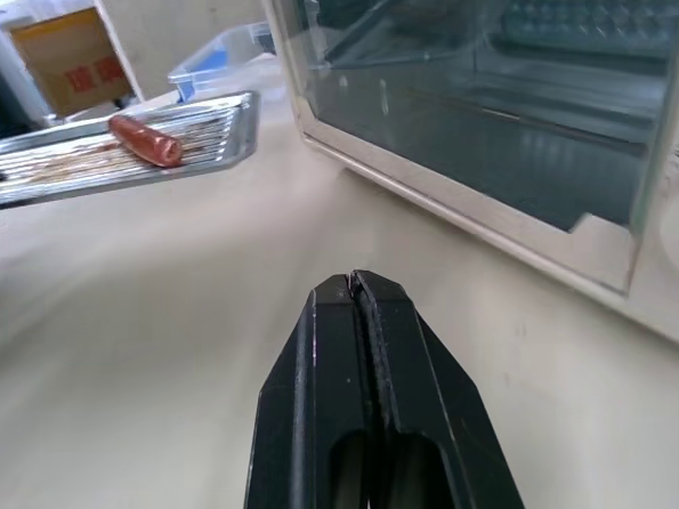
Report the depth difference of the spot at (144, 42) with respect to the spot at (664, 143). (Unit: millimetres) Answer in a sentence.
Depth-wise, the spot at (144, 42) exceeds the spot at (664, 143) by 775 mm.
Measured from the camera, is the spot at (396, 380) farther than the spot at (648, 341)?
No.
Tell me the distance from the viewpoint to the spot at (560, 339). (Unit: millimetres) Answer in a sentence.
The range from the camera to the spot at (560, 339) is 199 mm.
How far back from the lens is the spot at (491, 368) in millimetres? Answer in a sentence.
The camera is separated from the spot at (491, 368) by 197 mm.
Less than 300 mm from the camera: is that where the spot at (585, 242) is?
Yes.
